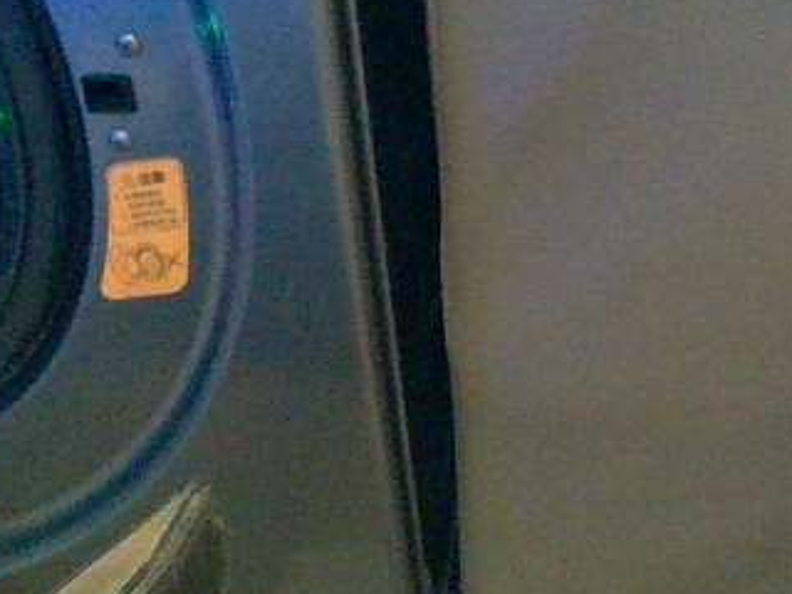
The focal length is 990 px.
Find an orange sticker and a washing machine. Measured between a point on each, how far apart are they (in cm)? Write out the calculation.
Orange sticker: at (149, 226), depth ≈ 40.3 cm
Washing machine: at (50, 77), depth ≈ 37.3 cm
Offset across the image ≈ 6.1 cm
Depth offset = 40.3 − 37.3 = 3.0 cm
Total distance = √(offset across the image² + depth offset²) = √(6.1² + 3.0²) = 6.8 cm
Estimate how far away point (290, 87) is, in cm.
36.7
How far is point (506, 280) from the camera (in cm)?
43.2
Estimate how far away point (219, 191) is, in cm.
39.3
